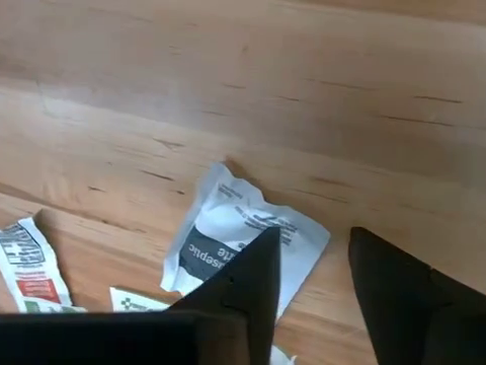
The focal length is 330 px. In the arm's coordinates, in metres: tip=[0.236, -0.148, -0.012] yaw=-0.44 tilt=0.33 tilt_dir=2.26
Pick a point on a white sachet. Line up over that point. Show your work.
White sachet: pixel (234, 238)
Spot straight below the gripper: (320, 238)
Offset right in the picture ~ -0.029 m
Offset up in the picture ~ -0.002 m
Picture right, in the arm's axes = (cos(yaw), sin(yaw)) = (cos(-0.44), sin(-0.44)) = (0.905, -0.426)
Picture up, in the arm's axes = (-sin(yaw), cos(yaw)) = (0.426, 0.905)
Move = offset right * picture right + offset up * picture up = -0.029 * (0.905, -0.426) + (-0.002) * (0.426, 0.905) = (-0.027, 0.011) m
Target = tip + move = (0.236, -0.148) + (-0.027, 0.011) = (0.209, -0.137) m
Distance to move = sqrt((-0.027)**2 + 0.011**2) = 0.029 m
Lined up before moving (within 0.02 m)? 0.029 >= 0.02, so no
